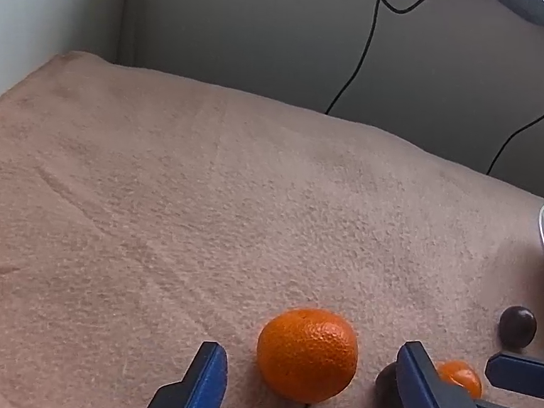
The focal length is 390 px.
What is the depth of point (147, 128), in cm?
21.5
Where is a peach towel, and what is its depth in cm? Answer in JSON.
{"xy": [132, 223], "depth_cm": 16.9}
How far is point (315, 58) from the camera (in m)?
0.390
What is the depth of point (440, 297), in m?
0.207
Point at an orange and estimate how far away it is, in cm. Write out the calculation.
Location: (308, 356)
Opposite edges: (269, 389), (345, 320)
Apparent size = sqrt((345 - 269)^2 + (389 - 320)^2) = 103 px
Real size ≈ 3.7 cm
Depth = focal length * real size / apparent size = 390 * 3.7 / 103 = 14.0 cm
